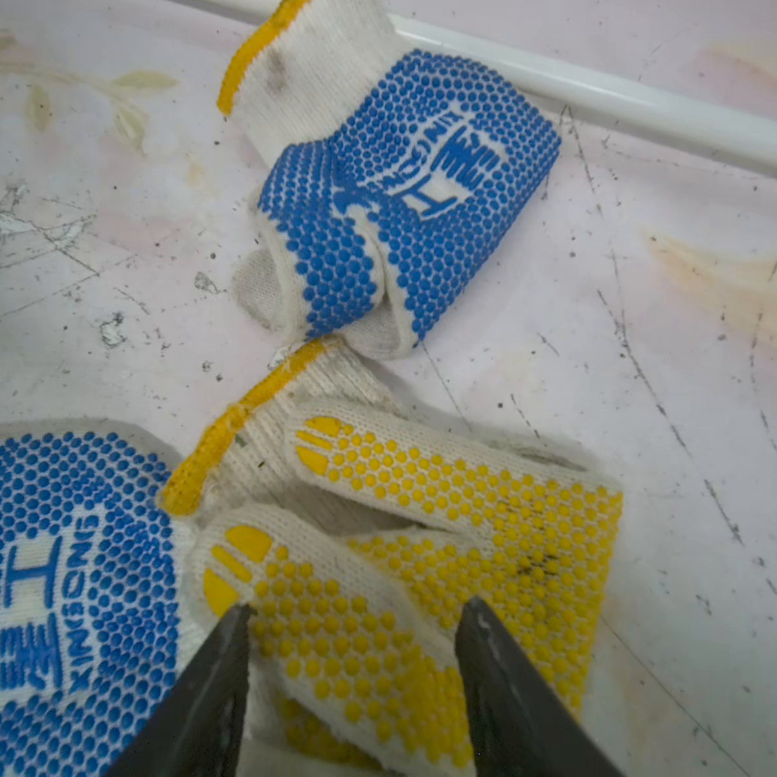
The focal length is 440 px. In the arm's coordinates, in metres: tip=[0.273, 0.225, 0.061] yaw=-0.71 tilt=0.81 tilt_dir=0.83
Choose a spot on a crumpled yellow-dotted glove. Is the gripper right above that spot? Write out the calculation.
Crumpled yellow-dotted glove: at (442, 511)
Spot straight below the gripper: (353, 625)
Gap right in the image ≈ 0.027 m
Gap up in the image ≈ 0.024 m
Image right, in the arm's axes = (cos(yaw), sin(yaw)) = (cos(-0.71), sin(-0.71)) = (0.758, -0.652)
Image up, in the arm's axes = (-sin(yaw), cos(yaw)) = (0.652, 0.758)
Move = gap right × image right + gap up × image up = 0.027 × (0.758, -0.652) + 0.024 × (0.652, 0.758) = (0.036, 0.001) m
New position = tip + move = (0.273, 0.225) + (0.036, 0.001) = (0.309, 0.226) m
Distance to move = √(0.036² + 0.001²) = 0.036 m
Lined up (within 0.02 m)? 0.036 ≥ 0.02, so no
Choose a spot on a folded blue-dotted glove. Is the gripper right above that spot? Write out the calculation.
Folded blue-dotted glove: at (402, 201)
Spot straight below the gripper: (353, 625)
Gap right in the image ≈ 0.018 m
Gap up in the image ≈ 0.119 m
Image right, in the arm's axes = (cos(yaw), sin(yaw)) = (cos(-0.71), sin(-0.71)) = (0.758, -0.652)
Image up, in the arm's axes = (-sin(yaw), cos(yaw)) = (0.652, 0.758)
Move = gap right × image right + gap up × image up = 0.018 × (0.758, -0.652) + 0.119 × (0.652, 0.758) = (0.091, 0.078) m
New position = tip + move = (0.273, 0.225) + (0.091, 0.078) = (0.364, 0.303) m
Distance to move = √(0.091² + 0.078²) = 0.120 m
Lined up (within 0.02 m)? 0.120 ≥ 0.02, so no
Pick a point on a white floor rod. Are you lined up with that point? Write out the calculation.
White floor rod: at (744, 142)
Spot straight below the gripper: (353, 625)
Gap right in the image ≈ 0.152 m
Gap up in the image ≈ 0.154 m
Image right, in the arm's axes = (cos(yaw), sin(yaw)) = (cos(-0.71), sin(-0.71)) = (0.758, -0.652)
Image up, in the arm's axes = (-sin(yaw), cos(yaw)) = (0.652, 0.758)
Move = gap right × image right + gap up × image up = 0.152 × (0.758, -0.652) + 0.154 × (0.652, 0.758) = (0.216, 0.018) m
New position = tip + move = (0.273, 0.225) + (0.216, 0.018) = (0.489, 0.243) m
Distance to move = √(0.216² + 0.018²) = 0.217 m
Lined up (within 0.02 m)? 0.217 ≥ 0.02, so no
